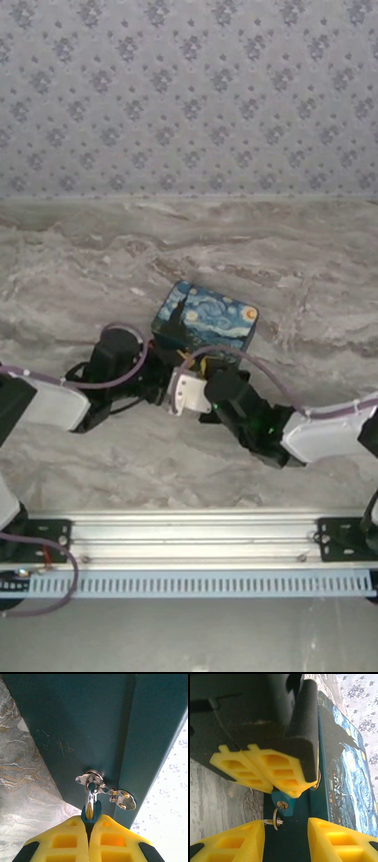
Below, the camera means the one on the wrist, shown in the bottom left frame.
How far is the padlock @ x=91, y=813 from me, looking through this camera?
1) 258 millimeters
2) 148 millimeters
3) 49 millimeters
4) 85 millimeters
-> 4
What's the distance from my viewpoint to the spot at x=23, y=693?
1) 35 millimeters
2) 69 millimeters
-> 2
Is the spot at x=178, y=847 or is the spot at x=127, y=771 the farther one from the camera?
1) the spot at x=127, y=771
2) the spot at x=178, y=847
-> 2
Report the point-to-point distance between the padlock @ x=91, y=813 and the box @ x=88, y=725.
1) 151 millimeters
2) 85 millimeters
3) 48 millimeters
4) 269 millimeters
-> 3
Which one is less deep in the scene, the box @ x=88, y=725 or the spot at x=61, y=756?
1) the spot at x=61, y=756
2) the box @ x=88, y=725
-> 2
how far away is the spot at x=61, y=756 from the spot at x=127, y=771
1) 45 millimeters
2) 203 millimeters
3) 123 millimeters
4) 74 millimeters
-> 1
camera to the spot at x=166, y=735 distance pls
1) 109 millimeters
2) 215 millimeters
3) 425 millimeters
4) 55 millimeters
-> 4
